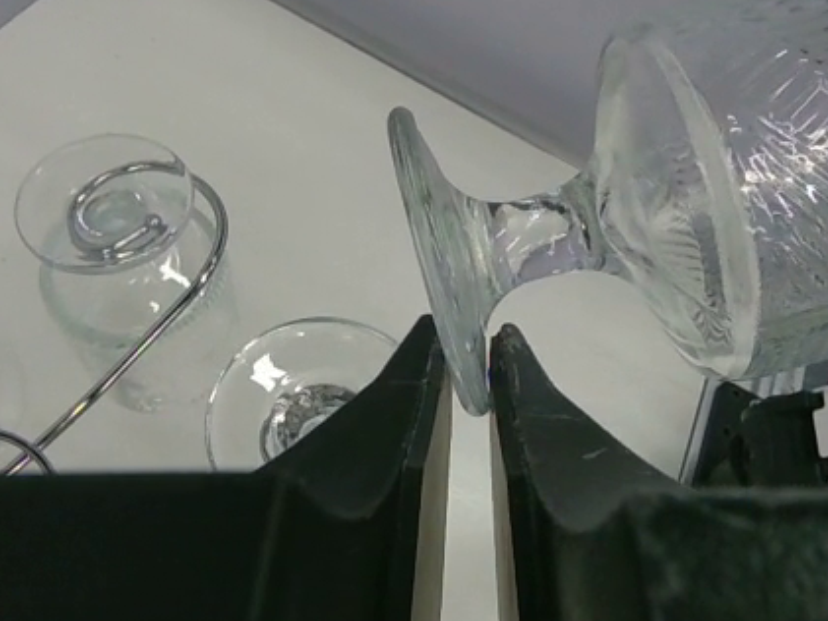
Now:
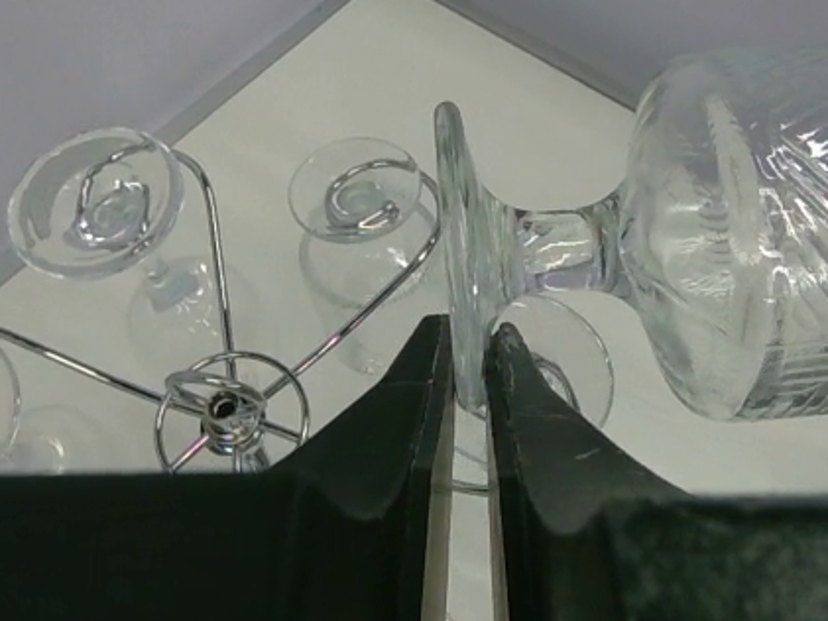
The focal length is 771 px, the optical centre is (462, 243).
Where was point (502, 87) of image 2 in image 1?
[281, 59]
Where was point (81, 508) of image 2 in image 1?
on the gripper
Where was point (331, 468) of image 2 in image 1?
on the gripper
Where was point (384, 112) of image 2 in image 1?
[144, 88]
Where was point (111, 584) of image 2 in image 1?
on the gripper
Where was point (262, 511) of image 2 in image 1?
on the gripper
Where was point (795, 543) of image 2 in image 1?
on the gripper
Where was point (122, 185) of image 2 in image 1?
out of view
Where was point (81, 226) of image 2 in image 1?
out of view
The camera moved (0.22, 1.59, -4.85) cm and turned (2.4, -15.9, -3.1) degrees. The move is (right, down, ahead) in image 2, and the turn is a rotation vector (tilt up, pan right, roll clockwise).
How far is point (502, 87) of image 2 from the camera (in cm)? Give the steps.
Match in image 1: (281, 59)
Lens distortion: small
Corrected for the turn = (281, 59) rotated by (-2.4, 15.9, 3.1) degrees = (508, 93)
Parallax in x = 508 - 502 = 6 px, too small to triangulate
Depth by eye ~ 81.3 cm
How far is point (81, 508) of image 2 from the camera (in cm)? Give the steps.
Match in image 1: it moves with the camera, so can't triangulate
Depth by eye ~ 3.3 cm
